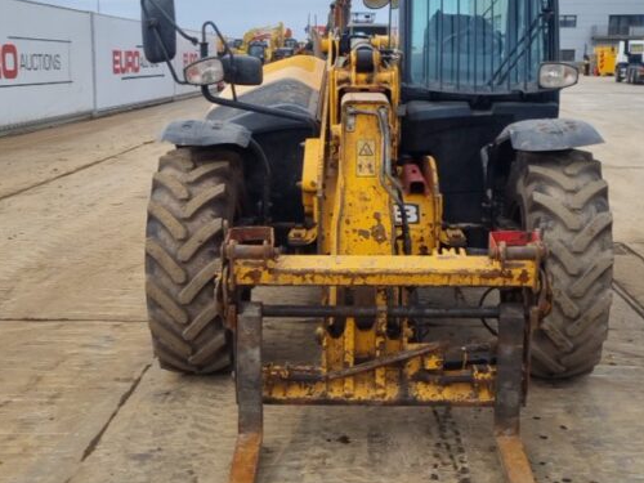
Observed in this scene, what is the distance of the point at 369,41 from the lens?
18.8 feet

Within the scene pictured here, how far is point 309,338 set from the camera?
18.1 feet

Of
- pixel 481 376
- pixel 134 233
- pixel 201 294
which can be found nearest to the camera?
pixel 481 376

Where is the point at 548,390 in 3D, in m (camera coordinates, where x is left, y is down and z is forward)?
(-1.17, 0.77, 4.71)

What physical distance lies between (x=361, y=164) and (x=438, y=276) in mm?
830

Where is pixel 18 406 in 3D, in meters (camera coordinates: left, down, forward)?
(1.51, 0.82, 4.59)

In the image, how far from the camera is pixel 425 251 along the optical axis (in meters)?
4.54

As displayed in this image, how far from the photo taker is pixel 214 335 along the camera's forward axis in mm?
4611

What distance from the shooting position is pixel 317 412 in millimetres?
4435

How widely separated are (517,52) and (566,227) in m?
1.62

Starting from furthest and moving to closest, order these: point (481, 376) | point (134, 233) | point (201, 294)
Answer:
point (134, 233) > point (201, 294) > point (481, 376)

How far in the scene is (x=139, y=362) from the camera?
5210 mm

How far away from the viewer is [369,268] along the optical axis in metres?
3.55

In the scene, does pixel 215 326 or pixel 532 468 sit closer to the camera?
pixel 532 468

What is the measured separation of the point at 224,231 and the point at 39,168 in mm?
10304

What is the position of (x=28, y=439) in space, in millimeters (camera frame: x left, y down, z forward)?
(1331, 902, 4195)

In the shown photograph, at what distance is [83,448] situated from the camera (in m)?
4.09

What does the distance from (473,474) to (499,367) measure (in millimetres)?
474

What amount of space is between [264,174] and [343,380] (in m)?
1.79

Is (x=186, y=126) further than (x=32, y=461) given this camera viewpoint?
Yes

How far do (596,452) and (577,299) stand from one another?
2.43ft

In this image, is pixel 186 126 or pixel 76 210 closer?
pixel 186 126

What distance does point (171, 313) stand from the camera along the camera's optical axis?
452 centimetres
